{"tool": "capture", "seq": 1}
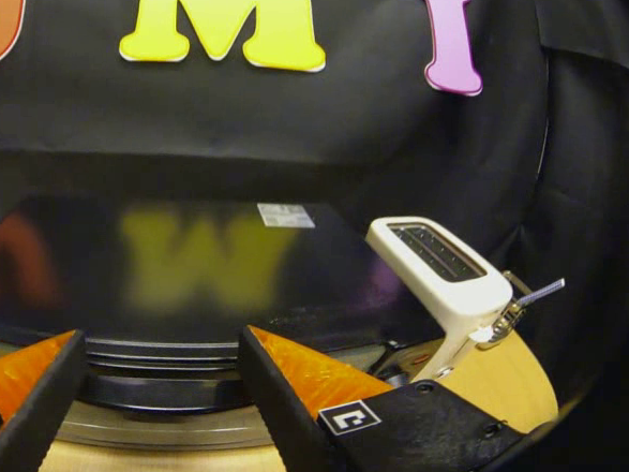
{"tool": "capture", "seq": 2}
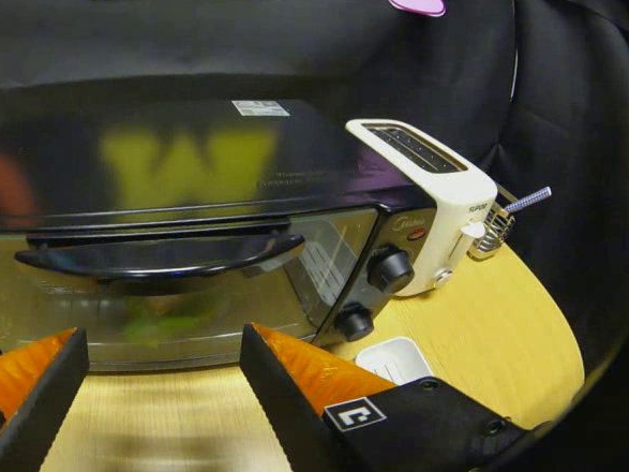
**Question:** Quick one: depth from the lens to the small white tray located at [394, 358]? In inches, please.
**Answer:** approximately 11.6 inches

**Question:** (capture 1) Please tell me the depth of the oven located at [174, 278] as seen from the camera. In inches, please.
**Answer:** approximately 7.2 inches

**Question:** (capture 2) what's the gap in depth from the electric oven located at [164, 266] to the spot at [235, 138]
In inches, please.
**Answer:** approximately 3.7 inches

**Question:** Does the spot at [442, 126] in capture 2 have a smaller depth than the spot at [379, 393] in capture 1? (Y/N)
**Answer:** N

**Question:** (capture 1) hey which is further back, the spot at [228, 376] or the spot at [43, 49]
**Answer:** the spot at [43, 49]

